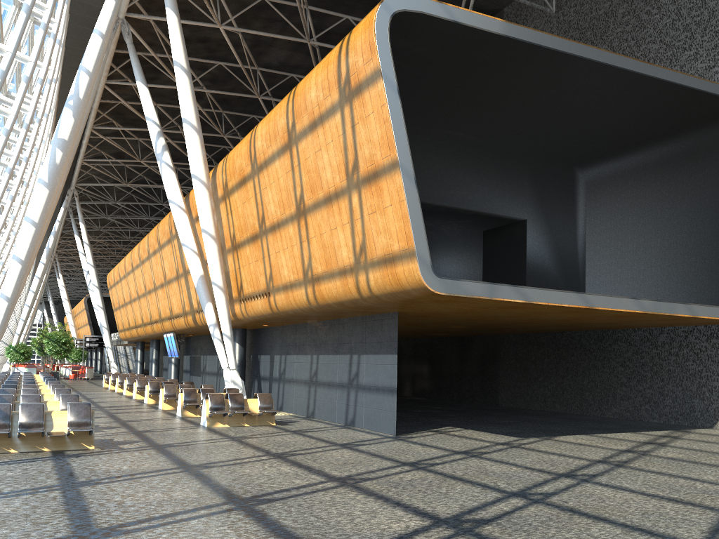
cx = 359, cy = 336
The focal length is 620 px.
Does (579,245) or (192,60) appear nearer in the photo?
(579,245)

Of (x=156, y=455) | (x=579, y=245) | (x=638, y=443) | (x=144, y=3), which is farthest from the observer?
(x=144, y=3)

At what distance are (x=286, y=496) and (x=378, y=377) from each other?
319 inches

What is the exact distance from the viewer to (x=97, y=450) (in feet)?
38.4

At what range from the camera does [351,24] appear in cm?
2945

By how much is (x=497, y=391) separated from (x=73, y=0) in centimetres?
2221

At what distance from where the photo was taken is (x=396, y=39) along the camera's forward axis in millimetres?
12300

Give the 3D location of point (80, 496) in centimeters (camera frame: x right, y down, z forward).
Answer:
(-350, 200, 776)

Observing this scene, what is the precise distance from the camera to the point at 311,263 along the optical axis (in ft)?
49.0

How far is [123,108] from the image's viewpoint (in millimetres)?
37843

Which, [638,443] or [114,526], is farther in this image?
[638,443]

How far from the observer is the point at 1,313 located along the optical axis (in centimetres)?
1761

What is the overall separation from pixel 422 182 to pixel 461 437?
25.6 ft

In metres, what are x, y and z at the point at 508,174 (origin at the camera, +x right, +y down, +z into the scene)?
(4.81, -5.24, 19.97)

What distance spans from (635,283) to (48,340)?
142 feet

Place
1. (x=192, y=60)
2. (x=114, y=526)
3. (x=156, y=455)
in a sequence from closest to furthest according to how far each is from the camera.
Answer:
(x=114, y=526) → (x=156, y=455) → (x=192, y=60)

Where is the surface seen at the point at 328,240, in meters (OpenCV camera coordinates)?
(-0.70, -2.17, 13.93)

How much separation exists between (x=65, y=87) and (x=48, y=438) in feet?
74.3

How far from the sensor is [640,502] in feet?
26.6

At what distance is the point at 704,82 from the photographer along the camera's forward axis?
15364 mm

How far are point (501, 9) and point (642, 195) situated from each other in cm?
1380

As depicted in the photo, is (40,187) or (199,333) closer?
(40,187)

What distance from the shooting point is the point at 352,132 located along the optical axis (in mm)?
12088
